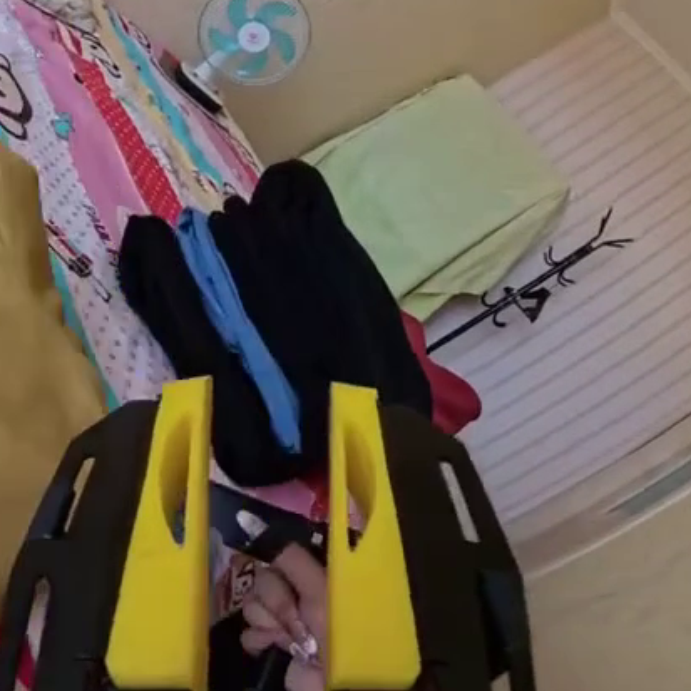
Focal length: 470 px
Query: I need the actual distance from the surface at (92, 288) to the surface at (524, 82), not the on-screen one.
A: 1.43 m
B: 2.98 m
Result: B
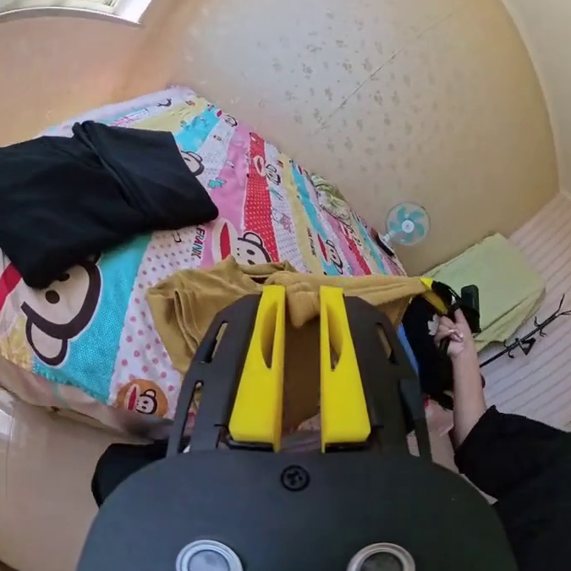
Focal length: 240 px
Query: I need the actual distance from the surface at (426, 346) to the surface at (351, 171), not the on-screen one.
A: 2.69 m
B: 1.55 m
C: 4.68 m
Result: B
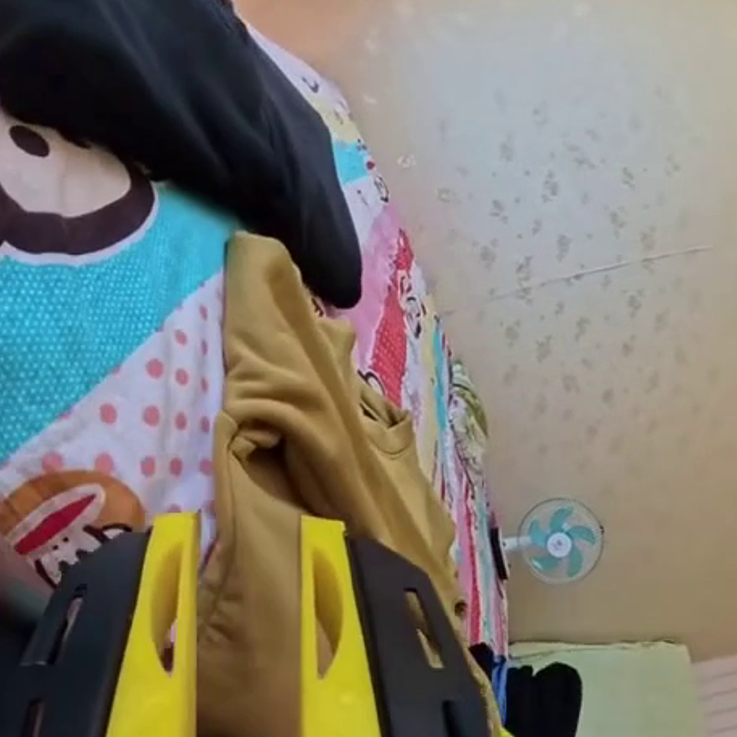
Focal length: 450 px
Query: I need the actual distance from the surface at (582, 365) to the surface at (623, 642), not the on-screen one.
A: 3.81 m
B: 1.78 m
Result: B
